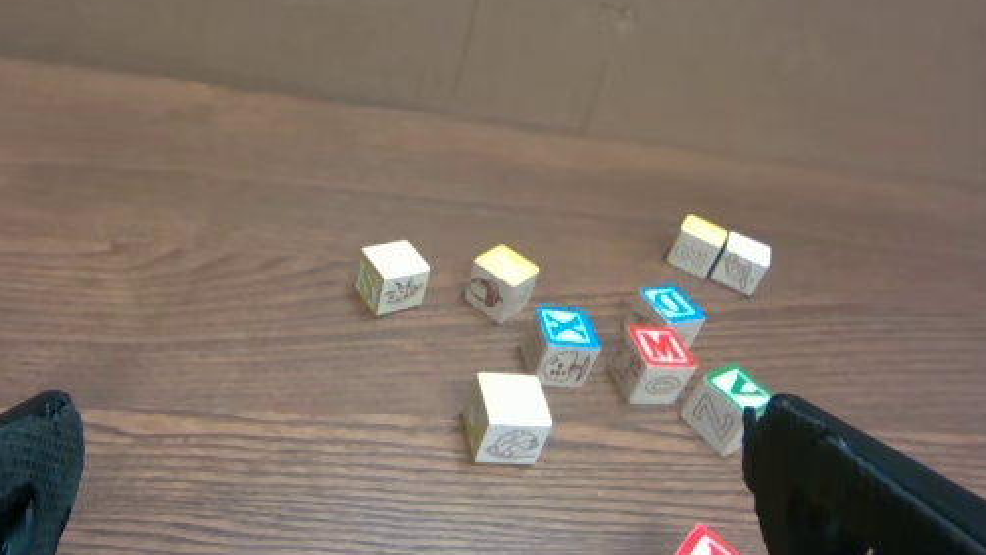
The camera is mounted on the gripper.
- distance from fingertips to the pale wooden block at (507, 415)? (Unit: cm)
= 20.7
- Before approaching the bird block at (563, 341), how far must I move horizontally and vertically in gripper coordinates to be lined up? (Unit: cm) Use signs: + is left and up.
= [-8.1, -14.2]
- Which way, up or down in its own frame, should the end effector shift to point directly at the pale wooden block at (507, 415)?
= down
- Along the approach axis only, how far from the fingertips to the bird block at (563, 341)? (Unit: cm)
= 20.0
